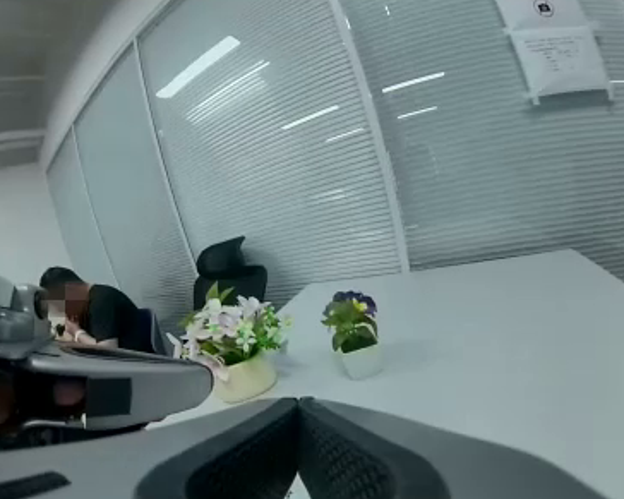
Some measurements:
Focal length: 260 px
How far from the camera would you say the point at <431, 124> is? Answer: 31.5 in
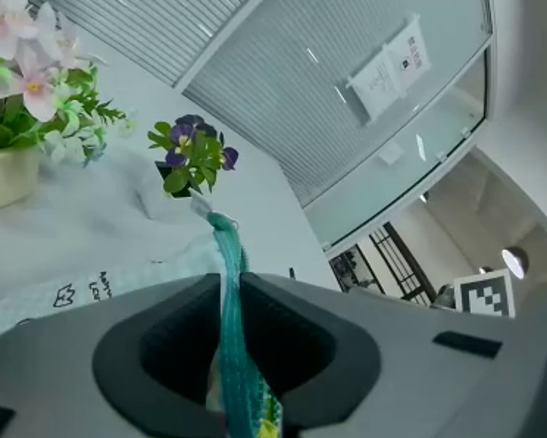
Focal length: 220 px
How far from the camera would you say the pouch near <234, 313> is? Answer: 4.3 in
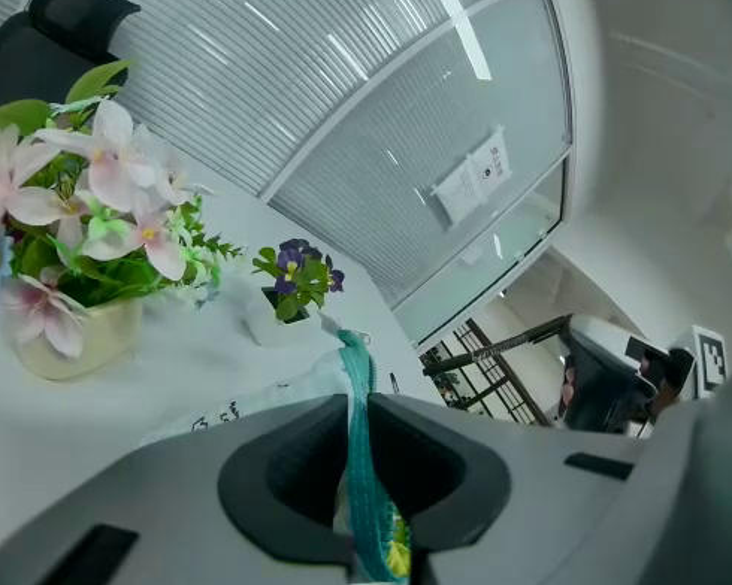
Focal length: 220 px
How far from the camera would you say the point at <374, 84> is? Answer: 22.0 in
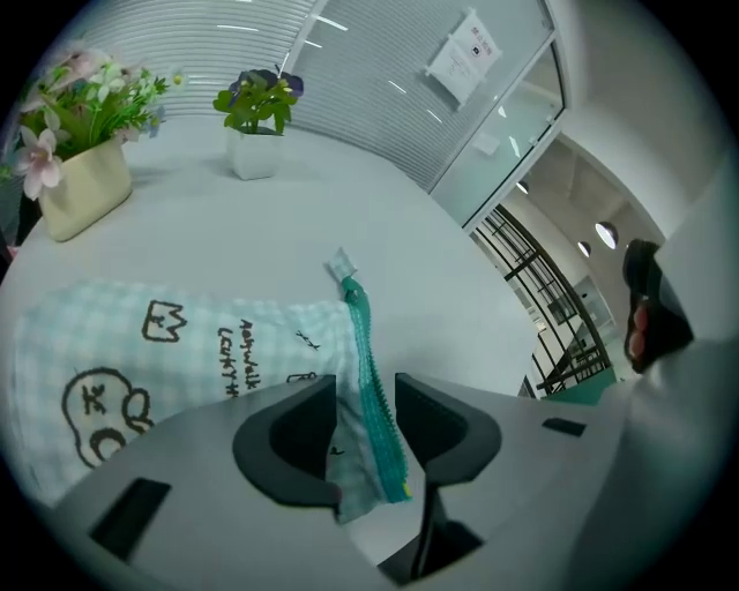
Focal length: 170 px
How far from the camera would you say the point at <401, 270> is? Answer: 8.6 in
